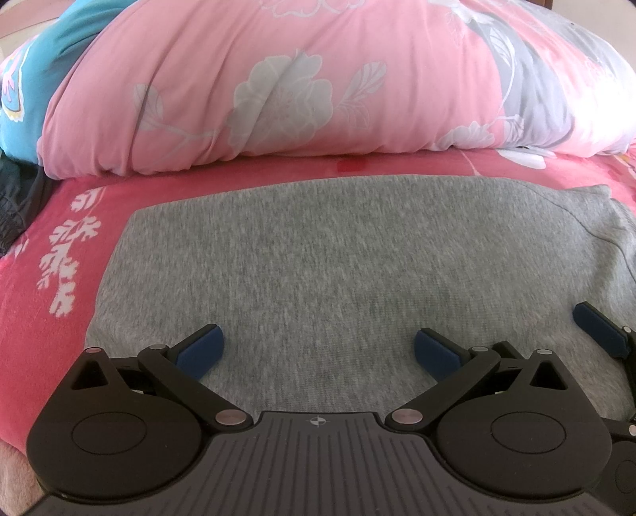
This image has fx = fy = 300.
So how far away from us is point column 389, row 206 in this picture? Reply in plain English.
Close to 7.3 in.

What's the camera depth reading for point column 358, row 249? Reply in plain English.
Maybe 6.7 in.

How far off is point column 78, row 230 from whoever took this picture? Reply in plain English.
About 8.5 in.

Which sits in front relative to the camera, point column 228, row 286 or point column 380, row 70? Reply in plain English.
point column 228, row 286

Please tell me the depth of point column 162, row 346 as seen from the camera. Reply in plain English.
Roughly 3.8 in from the viewpoint.

